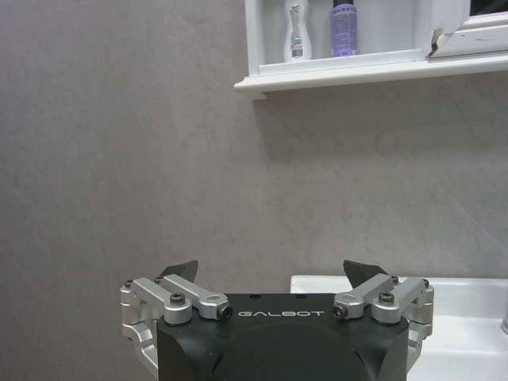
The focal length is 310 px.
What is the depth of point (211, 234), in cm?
70.8
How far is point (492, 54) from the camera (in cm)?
44.1
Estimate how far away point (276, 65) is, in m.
0.516
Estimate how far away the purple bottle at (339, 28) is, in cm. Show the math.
Actual size ≈ 4.1 cm
Edge pixels: (331, 28), (355, 28)
Size in the image = 355 − 331 = 24 px
Distance from the camera = focal length × actual size / size in the image = 310 × 4.1 / 24 = 53.0 cm
